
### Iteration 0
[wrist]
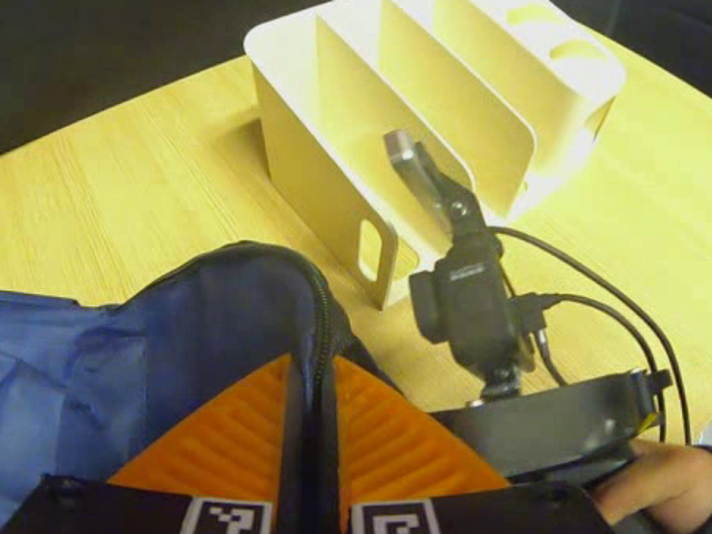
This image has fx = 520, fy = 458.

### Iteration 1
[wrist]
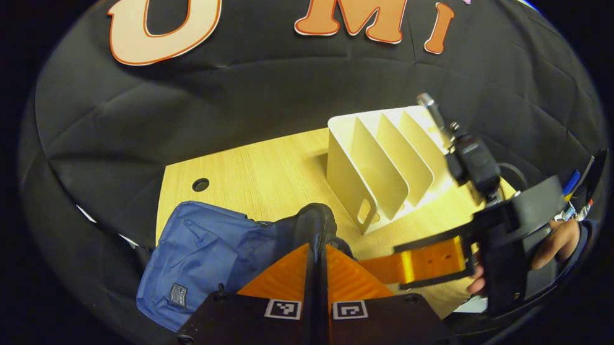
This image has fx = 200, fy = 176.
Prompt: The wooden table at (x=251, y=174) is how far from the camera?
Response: 54.5 cm

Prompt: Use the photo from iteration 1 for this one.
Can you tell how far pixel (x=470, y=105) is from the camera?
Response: 95.8 cm

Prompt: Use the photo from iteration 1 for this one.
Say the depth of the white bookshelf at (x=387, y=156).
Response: 39.5 cm

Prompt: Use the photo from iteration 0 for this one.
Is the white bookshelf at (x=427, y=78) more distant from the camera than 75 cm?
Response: no

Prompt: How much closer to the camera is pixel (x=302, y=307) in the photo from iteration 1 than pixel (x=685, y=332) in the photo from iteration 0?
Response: 40.4 cm

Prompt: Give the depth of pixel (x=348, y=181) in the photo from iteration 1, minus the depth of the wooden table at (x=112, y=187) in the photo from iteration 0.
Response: -9.4 cm

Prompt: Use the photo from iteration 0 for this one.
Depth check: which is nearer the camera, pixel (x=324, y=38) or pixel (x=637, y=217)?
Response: pixel (x=324, y=38)

